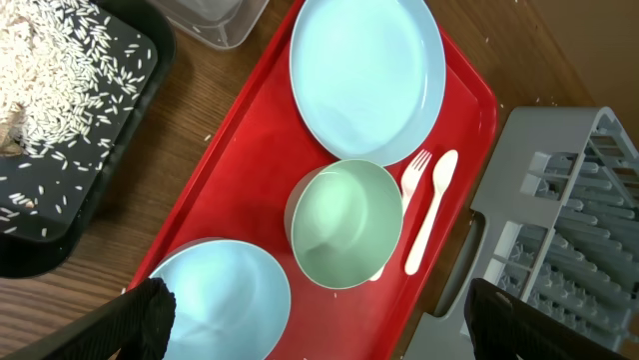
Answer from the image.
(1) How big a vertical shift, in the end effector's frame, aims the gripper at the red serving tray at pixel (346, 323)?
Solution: Down by 23.3 cm.
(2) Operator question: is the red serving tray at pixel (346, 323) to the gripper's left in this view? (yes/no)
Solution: No.
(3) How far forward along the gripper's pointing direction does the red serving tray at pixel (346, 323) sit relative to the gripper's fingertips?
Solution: ~18.6 cm.
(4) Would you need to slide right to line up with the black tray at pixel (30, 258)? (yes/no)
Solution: No.
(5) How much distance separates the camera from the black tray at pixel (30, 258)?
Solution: ~21.1 cm.
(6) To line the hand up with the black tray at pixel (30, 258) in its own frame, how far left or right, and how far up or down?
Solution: Left by 19.0 cm; down by 6.6 cm.
